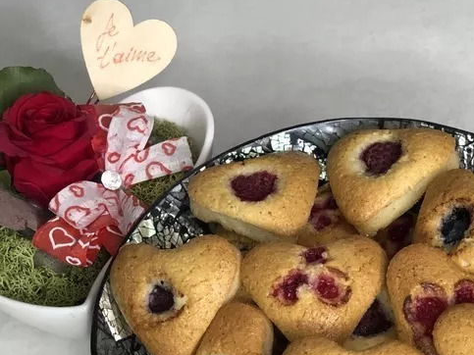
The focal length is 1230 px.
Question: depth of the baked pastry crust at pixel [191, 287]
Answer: 58.8 centimetres.

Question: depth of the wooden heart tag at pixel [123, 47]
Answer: 67.5 centimetres.

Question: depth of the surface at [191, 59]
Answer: 81.9 centimetres.

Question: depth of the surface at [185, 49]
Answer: 82.4 centimetres.

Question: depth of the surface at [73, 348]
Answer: 67.6 centimetres.

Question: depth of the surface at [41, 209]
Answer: 65.7 centimetres.

